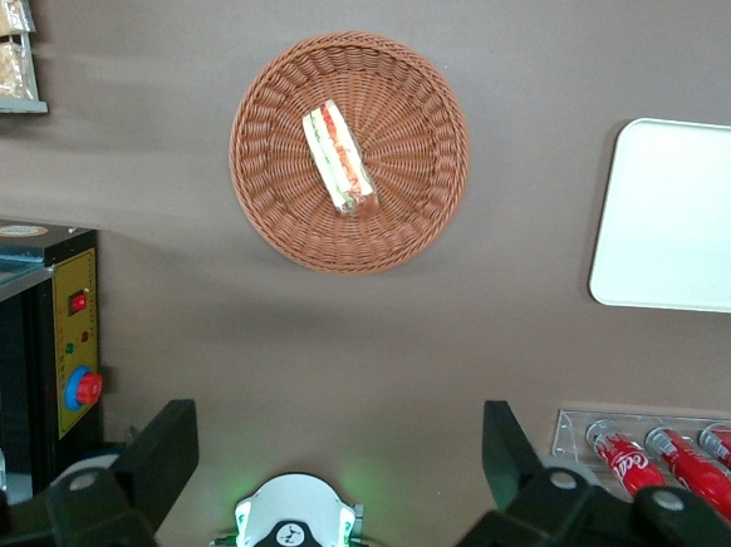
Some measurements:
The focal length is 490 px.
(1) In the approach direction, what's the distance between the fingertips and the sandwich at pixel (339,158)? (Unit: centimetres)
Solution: For the fingertips to be even with the sandwich at pixel (339,158), the arm must advance 41.4 cm.
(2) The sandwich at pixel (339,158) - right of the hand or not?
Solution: No
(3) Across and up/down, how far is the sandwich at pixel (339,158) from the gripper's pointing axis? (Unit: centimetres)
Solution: To line the gripper up with the sandwich at pixel (339,158) in its own frame, it should move 3.2 cm to the left and 9.2 cm up.
